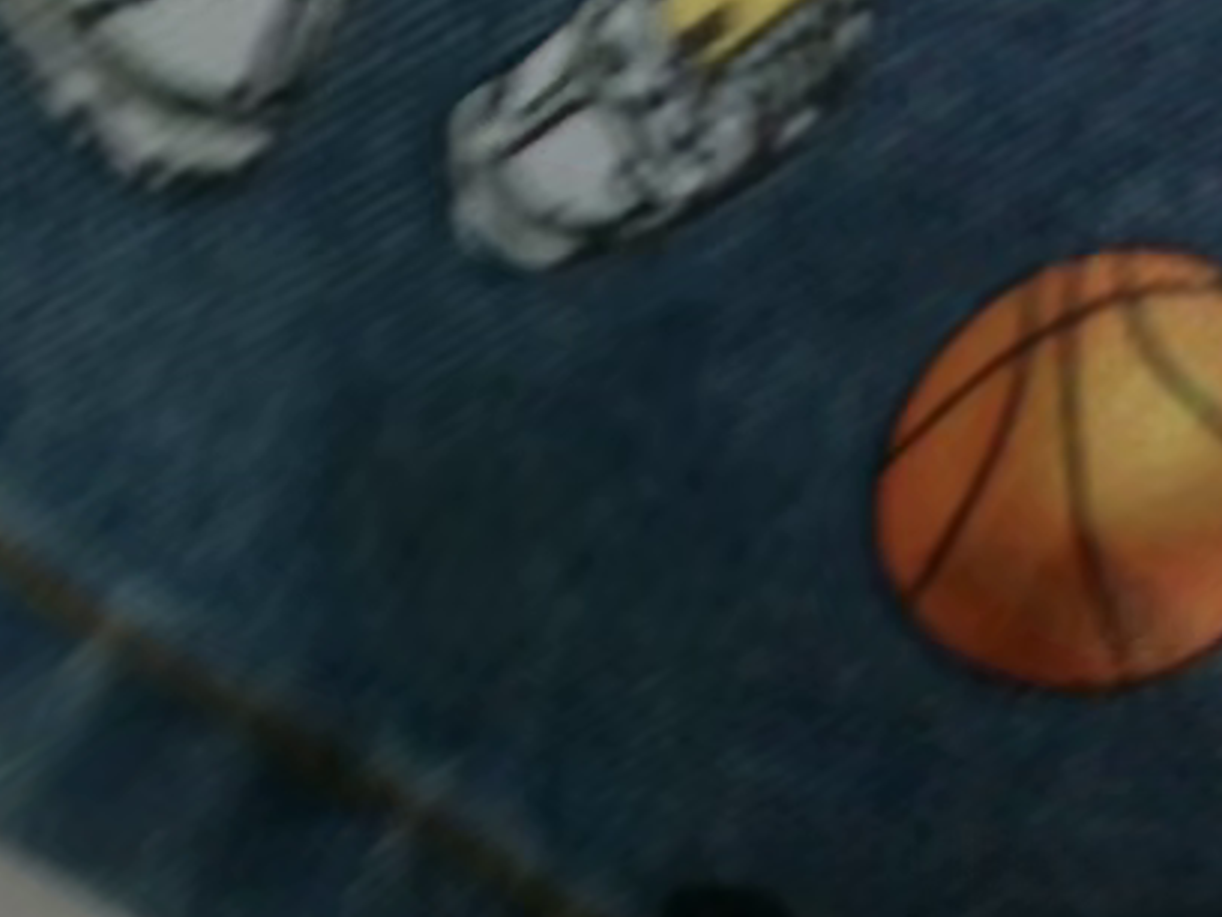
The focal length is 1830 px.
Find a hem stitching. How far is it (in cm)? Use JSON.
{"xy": [127, 657], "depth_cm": 11.4}
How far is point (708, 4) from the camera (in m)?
0.11
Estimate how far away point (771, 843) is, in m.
0.12
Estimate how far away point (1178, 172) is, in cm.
11.3
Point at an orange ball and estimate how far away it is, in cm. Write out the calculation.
Location: (1088, 465)
Endpoints: (1082, 259), (1082, 690)
Size in the image = 690 - 259 = 431 px
True size ≈ 2.8 cm
Depth = focal length * true size / size in the image = 1830 * 2.8 / 431 = 11.9 cm
